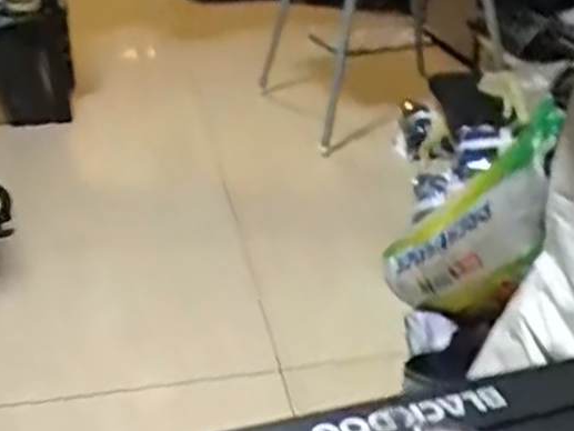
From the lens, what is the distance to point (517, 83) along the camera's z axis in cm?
213.9

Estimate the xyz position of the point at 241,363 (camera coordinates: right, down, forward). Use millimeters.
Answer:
(-76, 249, 1369)

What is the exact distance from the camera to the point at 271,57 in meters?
2.793

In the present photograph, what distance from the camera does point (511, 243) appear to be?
1.221 meters

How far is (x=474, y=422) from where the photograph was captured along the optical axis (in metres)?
0.610

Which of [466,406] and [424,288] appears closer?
[466,406]

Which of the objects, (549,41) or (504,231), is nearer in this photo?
(504,231)

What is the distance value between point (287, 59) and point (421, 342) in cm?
164.9

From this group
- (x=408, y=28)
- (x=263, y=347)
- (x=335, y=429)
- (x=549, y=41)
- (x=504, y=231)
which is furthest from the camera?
(x=408, y=28)

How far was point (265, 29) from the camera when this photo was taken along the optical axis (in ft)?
9.103

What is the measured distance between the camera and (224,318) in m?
1.346

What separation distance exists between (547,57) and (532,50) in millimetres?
47

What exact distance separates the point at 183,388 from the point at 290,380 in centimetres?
18.2

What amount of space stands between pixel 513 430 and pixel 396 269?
97.0cm

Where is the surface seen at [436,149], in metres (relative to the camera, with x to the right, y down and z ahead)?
(0.391, -0.172, 2.128)

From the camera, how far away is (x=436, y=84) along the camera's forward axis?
86.09 inches

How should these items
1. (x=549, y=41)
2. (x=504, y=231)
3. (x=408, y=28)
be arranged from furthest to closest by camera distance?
(x=408, y=28) → (x=549, y=41) → (x=504, y=231)

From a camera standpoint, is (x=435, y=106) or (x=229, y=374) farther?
(x=435, y=106)

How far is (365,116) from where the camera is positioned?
7.943 ft

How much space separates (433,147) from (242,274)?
0.974 meters

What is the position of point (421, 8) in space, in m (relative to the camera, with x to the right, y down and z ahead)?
(0.445, -0.685, 2.699)

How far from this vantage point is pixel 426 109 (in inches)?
89.46

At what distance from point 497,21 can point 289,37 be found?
0.778 m
